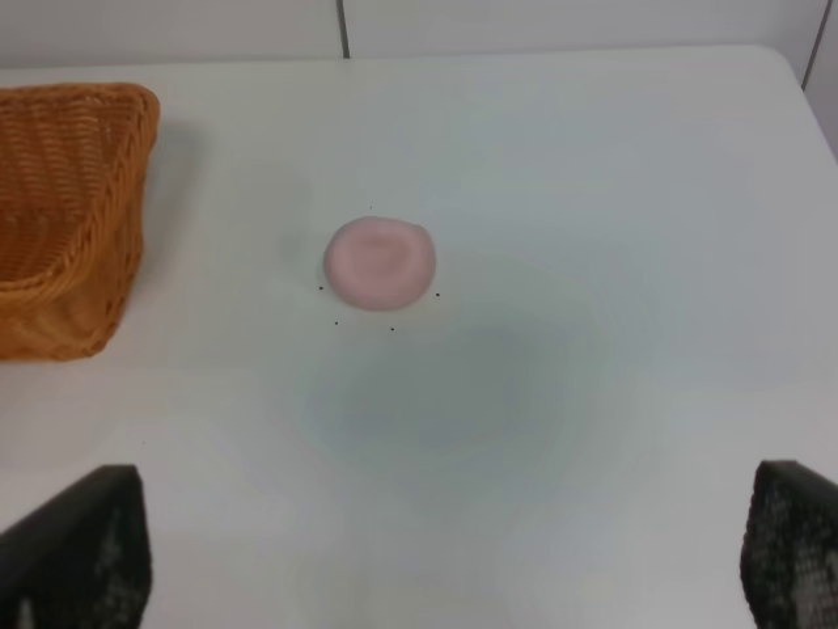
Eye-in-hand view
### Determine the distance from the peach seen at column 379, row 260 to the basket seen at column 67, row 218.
about 0.229 m

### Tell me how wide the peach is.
about 0.070 m

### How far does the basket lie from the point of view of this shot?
about 0.556 m

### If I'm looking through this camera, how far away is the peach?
about 0.493 m

